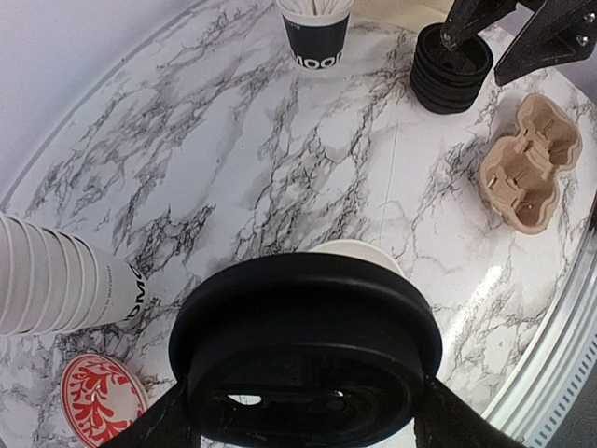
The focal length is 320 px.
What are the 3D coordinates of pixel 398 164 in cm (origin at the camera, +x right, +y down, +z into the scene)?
(10.8, -7.5, 34.3)

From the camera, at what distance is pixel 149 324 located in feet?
1.02

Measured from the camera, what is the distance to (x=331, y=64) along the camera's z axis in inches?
14.34

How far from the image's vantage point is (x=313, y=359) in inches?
2.80

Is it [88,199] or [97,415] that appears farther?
[88,199]

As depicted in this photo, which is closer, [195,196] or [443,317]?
[443,317]

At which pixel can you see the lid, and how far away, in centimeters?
(303, 359), 7.1 centimeters

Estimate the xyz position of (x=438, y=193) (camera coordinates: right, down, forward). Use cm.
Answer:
(15.2, -4.2, 33.3)

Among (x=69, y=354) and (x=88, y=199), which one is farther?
(x=88, y=199)

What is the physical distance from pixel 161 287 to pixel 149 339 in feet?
0.20

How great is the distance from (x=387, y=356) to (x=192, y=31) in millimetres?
538

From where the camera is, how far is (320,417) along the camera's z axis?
87 mm

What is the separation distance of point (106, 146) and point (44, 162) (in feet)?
0.45

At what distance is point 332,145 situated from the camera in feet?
1.16

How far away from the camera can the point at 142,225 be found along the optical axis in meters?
0.34

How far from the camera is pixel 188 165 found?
35.6 centimetres

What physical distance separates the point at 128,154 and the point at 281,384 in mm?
395

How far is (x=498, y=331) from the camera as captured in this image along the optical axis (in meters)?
0.29
